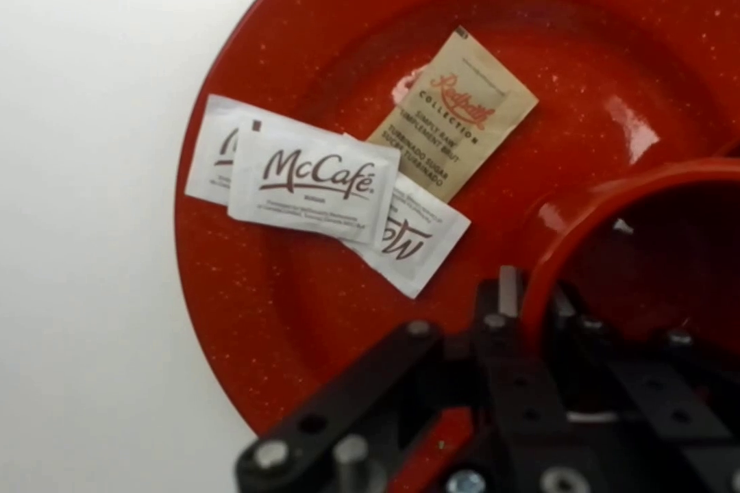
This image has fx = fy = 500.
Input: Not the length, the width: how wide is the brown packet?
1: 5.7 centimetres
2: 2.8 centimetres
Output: 1: 5.7 centimetres
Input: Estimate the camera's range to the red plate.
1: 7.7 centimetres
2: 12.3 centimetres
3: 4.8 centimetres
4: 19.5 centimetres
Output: 4: 19.5 centimetres
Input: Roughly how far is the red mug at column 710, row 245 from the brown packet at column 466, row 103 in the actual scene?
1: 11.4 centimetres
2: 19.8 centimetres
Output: 1: 11.4 centimetres
